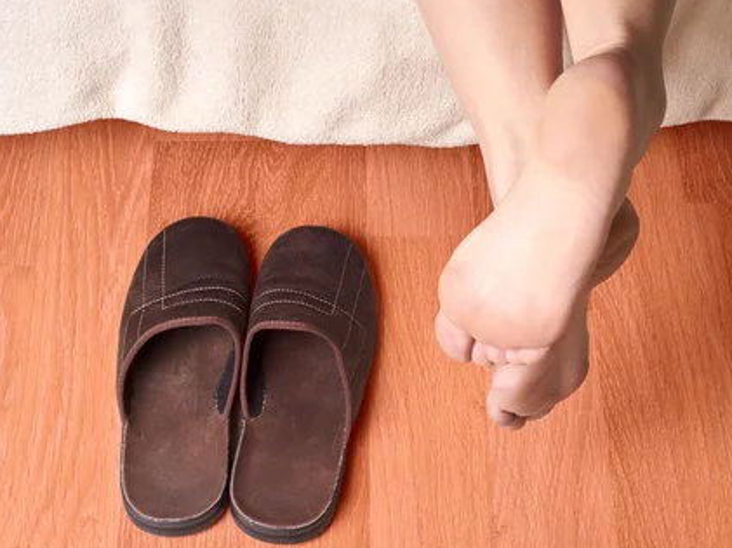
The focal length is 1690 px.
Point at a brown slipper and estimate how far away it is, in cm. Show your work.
Location: (181, 376)
Endpoints: (164, 533), (195, 220)
Size in pixels = √((195 - 164)² + (533 - 220)²) = 315 px
Physical size ≈ 27.0 cm
Depth = focal length × physical size / size in pixels = 1690 × 27.0 / 315 = 144.9 cm
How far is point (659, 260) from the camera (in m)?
1.544
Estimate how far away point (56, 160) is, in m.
1.574
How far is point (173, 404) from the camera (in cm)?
144.9
